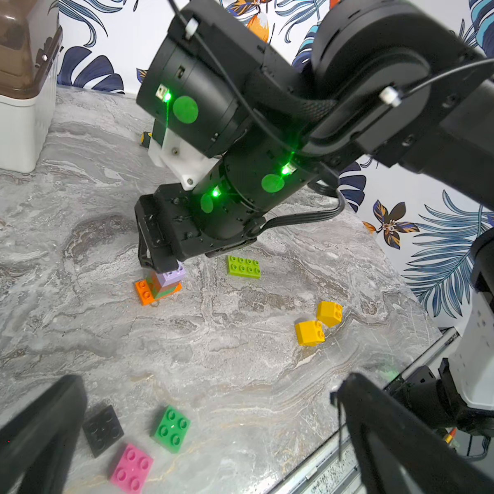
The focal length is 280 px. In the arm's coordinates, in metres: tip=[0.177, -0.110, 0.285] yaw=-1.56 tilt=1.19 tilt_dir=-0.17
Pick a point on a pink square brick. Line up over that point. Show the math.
Pink square brick: at (131, 469)
Where the gripper would land: (108, 444)
Error right in the image ≈ 0.028 m
Error up in the image ≈ -0.018 m
Image right, in the arm's axes = (cos(yaw), sin(yaw)) = (cos(-1.56), sin(-1.56)) = (0.011, -1.000)
Image up, in the arm's axes = (-sin(yaw), cos(yaw)) = (1.000, 0.011)
Move = error right * image right + error up * image up = 0.028 * (0.011, -1.000) + (-0.018) * (1.000, 0.011) = (-0.018, -0.028) m
Target = tip + move = (0.177, -0.110) + (-0.018, -0.028) = (0.159, -0.138) m
Length of the move = sqrt((-0.018)^2 + (-0.028)^2) = 0.033 m
Lined up before moving (within 0.02 m)? 0.033 >= 0.02, so no
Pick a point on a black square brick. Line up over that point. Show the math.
Black square brick: at (103, 429)
Where the gripper would land: (108, 444)
Error right in the image ≈ -0.007 m
Error up in the image ≈ 0.011 m
Image right, in the arm's axes = (cos(yaw), sin(yaw)) = (cos(-1.56), sin(-1.56)) = (0.011, -1.000)
Image up, in the arm's axes = (-sin(yaw), cos(yaw)) = (1.000, 0.011)
Move = error right * image right + error up * image up = -0.007 * (0.011, -1.000) + 0.011 * (1.000, 0.011) = (0.011, 0.007) m
Target = tip + move = (0.177, -0.110) + (0.011, 0.007) = (0.188, -0.103) m
Length of the move = sqrt(0.011^2 + 0.007^2) = 0.013 m
Lined up before moving (within 0.02 m)? 0.013 < 0.02, so yes
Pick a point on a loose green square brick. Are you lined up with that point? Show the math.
Loose green square brick: at (172, 428)
Where the gripper would land: (108, 444)
Error right in the image ≈ 0.066 m
Error up in the image ≈ 0.015 m
Image right, in the arm's axes = (cos(yaw), sin(yaw)) = (cos(-1.56), sin(-1.56)) = (0.011, -1.000)
Image up, in the arm's axes = (-sin(yaw), cos(yaw)) = (1.000, 0.011)
Move = error right * image right + error up * image up = 0.066 * (0.011, -1.000) + 0.015 * (1.000, 0.011) = (0.016, -0.066) m
Target = tip + move = (0.177, -0.110) + (0.016, -0.066) = (0.193, -0.176) m
Length of the move = sqrt(0.016^2 + (-0.066)^2) = 0.068 m
Lined up (within 0.02 m)? 0.068 >= 0.02, so no
